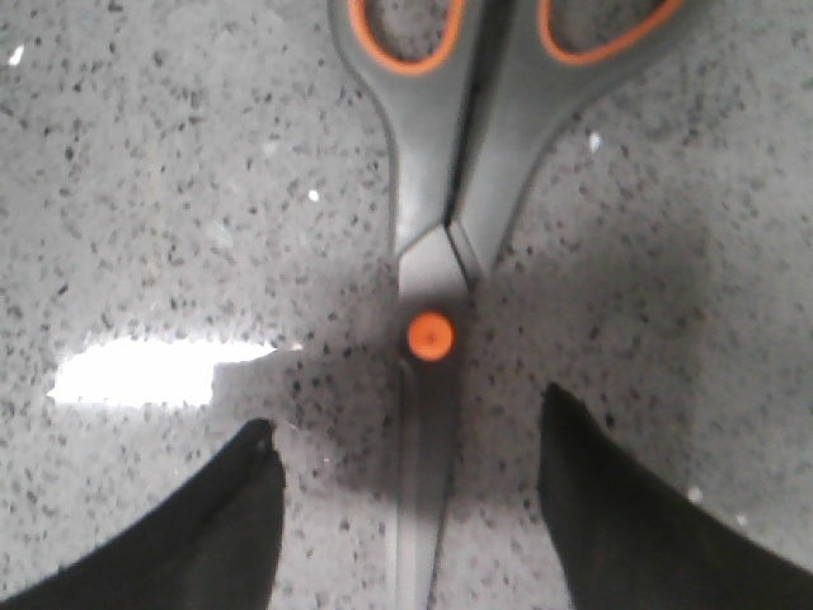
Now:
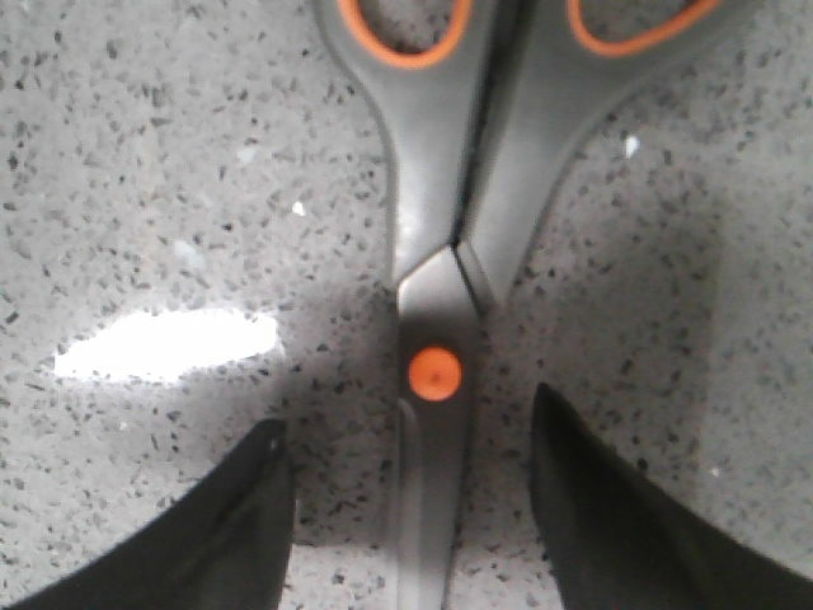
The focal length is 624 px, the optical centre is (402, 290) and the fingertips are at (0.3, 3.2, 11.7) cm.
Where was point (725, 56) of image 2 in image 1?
[671, 67]
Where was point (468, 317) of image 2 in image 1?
[458, 288]
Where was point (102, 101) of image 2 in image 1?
[148, 102]
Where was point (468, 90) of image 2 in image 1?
[457, 94]
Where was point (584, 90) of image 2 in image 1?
[553, 93]
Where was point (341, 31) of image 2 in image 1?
[352, 43]
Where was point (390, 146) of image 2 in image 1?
[392, 141]
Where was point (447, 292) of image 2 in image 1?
[441, 266]
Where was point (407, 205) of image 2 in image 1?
[406, 190]
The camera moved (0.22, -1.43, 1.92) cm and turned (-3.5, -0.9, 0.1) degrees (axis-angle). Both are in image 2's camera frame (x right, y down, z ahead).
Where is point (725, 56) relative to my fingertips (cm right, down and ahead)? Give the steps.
Match in image 1: (671, 67)
Lens distortion: small
Without the rotation = (671, 67) rotated by (3.5, 0.9, -0.1) degrees = (689, 21)
Shift in x = 689 - 725 = -36 px
Pixels from centre = 689 - 402 = 287 px
Depth = (focal length * move right - pixels from centre * move ahead) / shift = (624 * 0.22 - 287 * 1.92) / (-36) = (137.28 - 551.04) / (-36) = -413.76 / (-36) = 11.5 cm
Right of the camera = (x - centre x) * depth / focal length = (725 - 402) * 11.5 / 624 = 6.0 cm
Down from the camera = (y - centre y) * depth / focal length = (56 - 290) * 11.5 / 624 = -4.3 cm
Offset = (right, down, depth) - fingertips = (6.0, -4.3, 11.5) - (0.3, 3.2, 11.7) = (5.7, -7.5, -0.2) cm
Between the fingers? no
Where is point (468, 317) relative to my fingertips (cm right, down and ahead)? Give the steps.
Match in image 1: (458, 288)
Lens distortion: small
Without the rotation = (458, 288) rotated by (3.5, 0.9, -0.1) degrees = (468, 250)
Shift in y = 250 - 317 = -67 px
Pixels from centre = 250 - 290 = -40 px
Depth = (focal length * move down - pixels from centre * move ahead) / shift = (624 * (-1.43) - (-40) * 1.92) / (-67) = (-892.32 - (-76.8)) / (-67) = -815.52 / (-67) = 12.2 cm
Right of the camera = (x - centre x) * depth / focal length = (468 - 402) * 12.2 / 624 = 1.3 cm
Down from the camera = (y - centre y) * depth / focal length = (317 - 290) * 12.2 / 624 = 0.5 cm
Offset = (right, down, depth) - fingertips = (1.3, 0.5, 12.2) - (0.3, 3.2, 11.7) = (1.0, -2.7, 0.5) cm
Between the fingers? no
